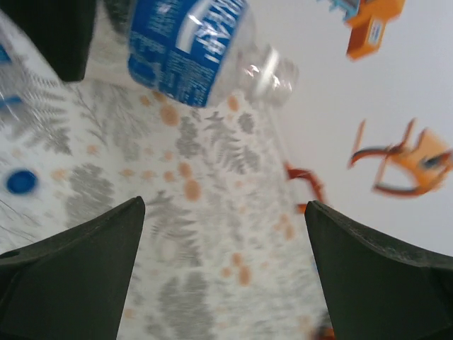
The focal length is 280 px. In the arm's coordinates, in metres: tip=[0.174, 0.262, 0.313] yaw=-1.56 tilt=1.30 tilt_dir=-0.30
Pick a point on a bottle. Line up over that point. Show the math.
Bottle: pixel (187, 46)
Where the gripper would land: (51, 231)
Gap right in the image ≈ -0.042 m (as if seen from straight overhead; perspective puts the point's pixel right of the landing spot)
Gap up in the image ≈ 0.067 m
Image right, in the arm's axes = (cos(yaw), sin(yaw)) = (cos(-1.56), sin(-1.56)) = (0.011, -1.000)
Image up, in the arm's axes = (-sin(yaw), cos(yaw)) = (1.000, 0.011)
Move = gap right * image right + gap up * image up = -0.042 * (0.011, -1.000) + 0.067 * (1.000, 0.011) = (0.067, 0.043) m
Goal = tip + move = (0.174, 0.262) + (0.067, 0.043) = (0.241, 0.305) m
Distance to move = sqrt(0.067^2 + 0.043^2) = 0.080 m
Lined up to begin with (within 0.02 m)? 0.080 >= 0.02, so no
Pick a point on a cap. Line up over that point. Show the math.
Cap: pixel (21, 181)
Where the gripper would land: (51, 231)
Gap right in the image ≈ -0.042 m
Gap up in the image ≈ 0.057 m
Image right, in the arm's axes = (cos(yaw), sin(yaw)) = (cos(-1.56), sin(-1.56)) = (0.011, -1.000)
Image up, in the arm's axes = (-sin(yaw), cos(yaw)) = (1.000, 0.011)
Move = gap right * image right + gap up * image up = -0.042 * (0.011, -1.000) + 0.057 * (1.000, 0.011) = (0.057, 0.043) m
Goal = tip + move = (0.174, 0.262) + (0.057, 0.043) = (0.231, 0.305) m
Distance to move = sqrt(0.057^2 + 0.043^2) = 0.071 m
Lined up to begin with (within 0.02 m)? 0.071 >= 0.02, so no
